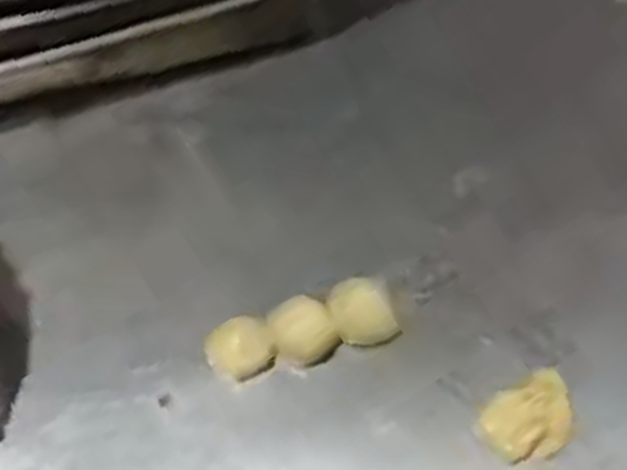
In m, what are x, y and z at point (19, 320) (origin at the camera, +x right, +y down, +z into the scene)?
(-0.152, 0.044, 0.551)

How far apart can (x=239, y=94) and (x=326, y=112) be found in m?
0.050

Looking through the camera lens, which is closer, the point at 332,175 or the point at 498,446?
the point at 498,446

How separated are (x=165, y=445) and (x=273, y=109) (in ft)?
0.631

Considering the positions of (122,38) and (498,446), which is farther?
(122,38)

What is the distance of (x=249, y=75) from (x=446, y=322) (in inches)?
7.01

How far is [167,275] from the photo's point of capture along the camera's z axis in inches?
22.63

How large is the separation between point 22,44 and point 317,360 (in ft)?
0.761

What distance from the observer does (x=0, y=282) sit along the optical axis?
55.2cm

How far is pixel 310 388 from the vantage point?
0.534 metres

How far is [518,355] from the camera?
52.8 centimetres

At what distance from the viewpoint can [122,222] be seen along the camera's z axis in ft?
1.895

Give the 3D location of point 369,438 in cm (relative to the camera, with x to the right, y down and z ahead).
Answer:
(2.8, 10.2, 52.8)

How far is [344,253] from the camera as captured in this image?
57.2 cm

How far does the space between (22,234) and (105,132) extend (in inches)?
2.85

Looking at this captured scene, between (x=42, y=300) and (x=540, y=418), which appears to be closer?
(x=540, y=418)

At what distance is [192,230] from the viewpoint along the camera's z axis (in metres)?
0.582

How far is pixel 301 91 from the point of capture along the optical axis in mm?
587

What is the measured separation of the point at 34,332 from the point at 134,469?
9.2 cm

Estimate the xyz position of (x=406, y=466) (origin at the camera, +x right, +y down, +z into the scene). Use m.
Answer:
(0.046, 0.115, 0.523)

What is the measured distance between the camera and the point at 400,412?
529 mm
